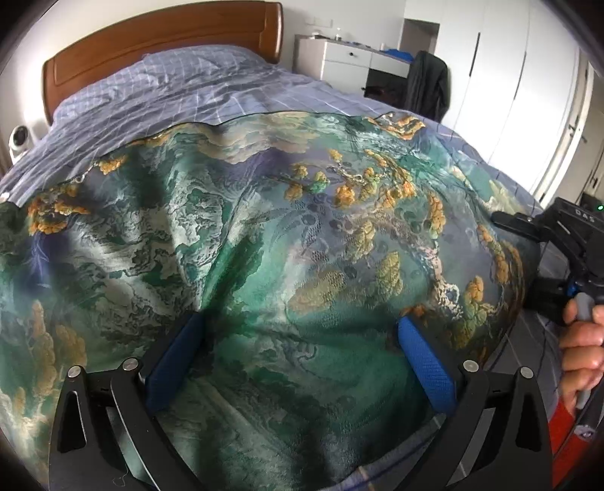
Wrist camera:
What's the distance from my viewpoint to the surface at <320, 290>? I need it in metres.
0.10 m
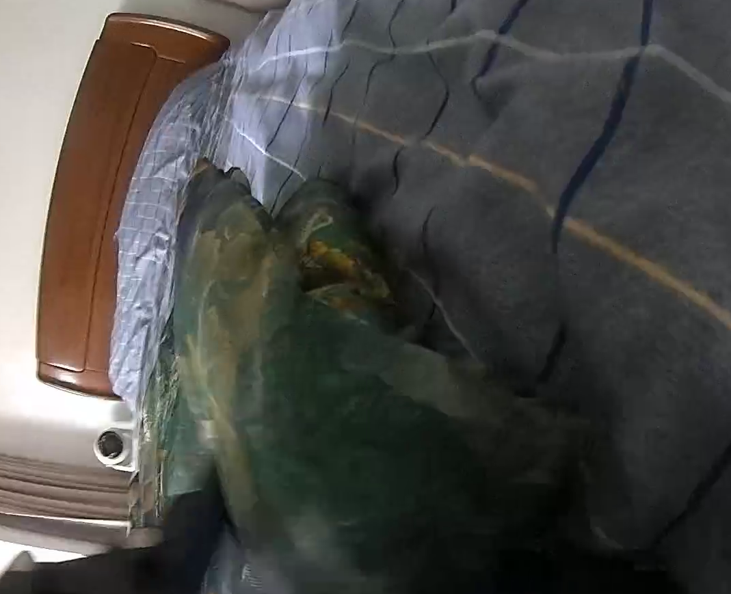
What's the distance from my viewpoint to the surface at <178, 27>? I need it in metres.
1.37 m
